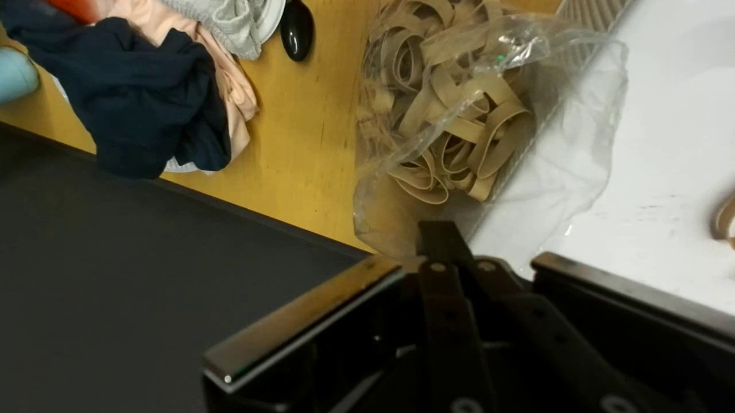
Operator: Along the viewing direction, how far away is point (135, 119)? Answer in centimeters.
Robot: Point (135, 119) sits about 41.0cm away.
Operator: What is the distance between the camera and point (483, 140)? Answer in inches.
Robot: It's 11.1in away.
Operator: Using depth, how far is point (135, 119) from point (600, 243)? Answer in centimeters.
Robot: My estimate is 41.7cm.
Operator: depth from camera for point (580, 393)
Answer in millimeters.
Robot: The camera is 70mm from point (580, 393).
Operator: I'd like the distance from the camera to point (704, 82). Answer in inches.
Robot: It's about 8.2in away.
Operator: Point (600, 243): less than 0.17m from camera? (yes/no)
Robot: No.
